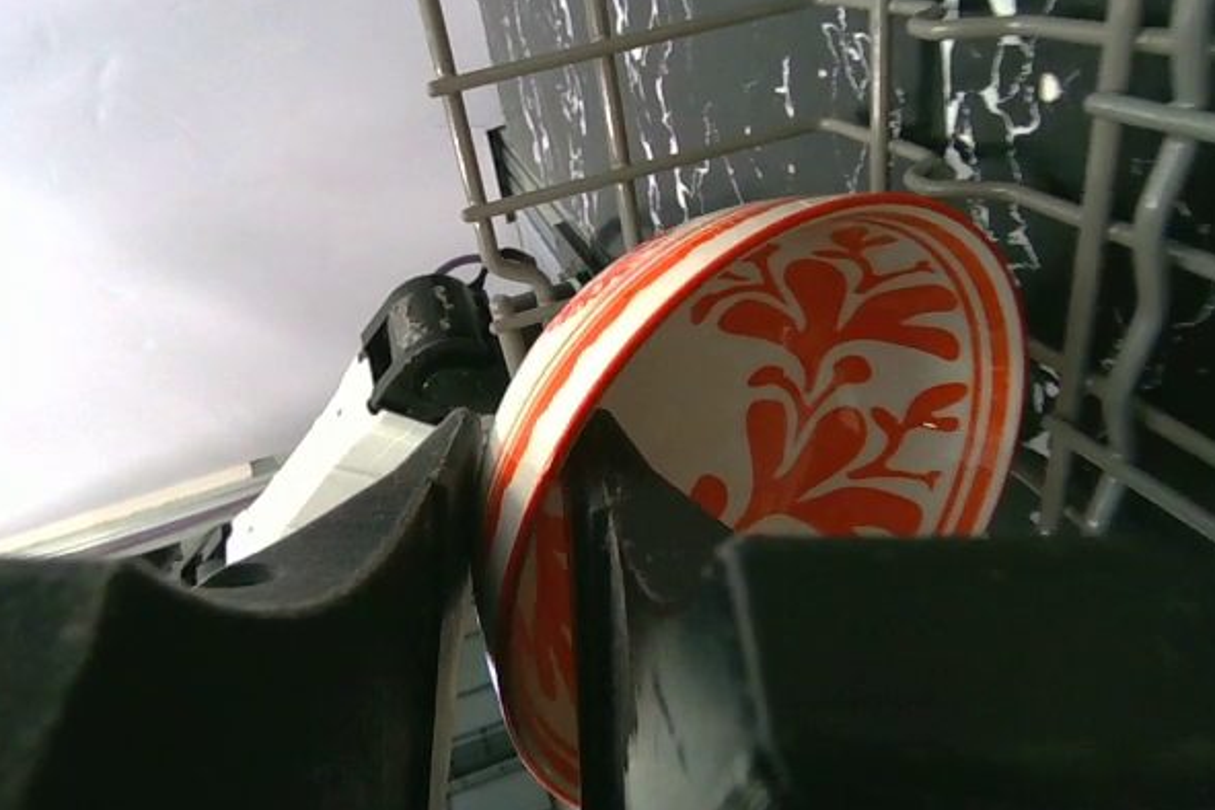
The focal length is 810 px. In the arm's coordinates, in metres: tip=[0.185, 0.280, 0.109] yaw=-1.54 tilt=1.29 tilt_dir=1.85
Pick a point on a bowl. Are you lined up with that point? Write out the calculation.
Bowl: pixel (808, 362)
Going straight down, the gripper lands at: (701, 371)
Gap right in the image ≈ 0.004 m
Gap up in the image ≈ -0.002 m
Image right, in the arm's axes = (cos(yaw), sin(yaw)) = (cos(-1.54), sin(-1.54)) = (0.031, -1.000)
Image up, in the arm's axes = (-sin(yaw), cos(yaw)) = (1.000, 0.031)
Move = gap right × image right + gap up × image up = 0.004 × (0.031, -1.000) + (-0.002) × (1.000, 0.031) = (-0.002, -0.004) m
Target = tip + move = (0.185, 0.280) + (-0.002, -0.004) = (0.183, 0.276) m
Length of the move = √((-0.002)² + (-0.004)²) = 0.004 m
Lined up (within 0.02 m)? 0.004 < 0.02, so yes
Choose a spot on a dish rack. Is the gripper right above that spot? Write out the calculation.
Dish rack: pixel (1183, 122)
Going straight down, the gripper lands at: (701, 371)
Gap right in the image ≈ 0.008 m
Gap up in the image ≈ 0.064 m
Image right, in the arm's axes = (cos(yaw), sin(yaw)) = (cos(-1.54), sin(-1.54)) = (0.031, -1.000)
Image up, in the arm's axes = (-sin(yaw), cos(yaw)) = (1.000, 0.031)
Move = gap right × image right + gap up × image up = 0.008 × (0.031, -1.000) + 0.064 × (1.000, 0.031) = (0.064, -0.006) m
Target = tip + move = (0.185, 0.280) + (0.064, -0.006) = (0.249, 0.274) m
Length of the move = √(0.064² + (-0.006)²) = 0.064 m
Lined up (within 0.02 m)? 0.064 ≥ 0.02, so no
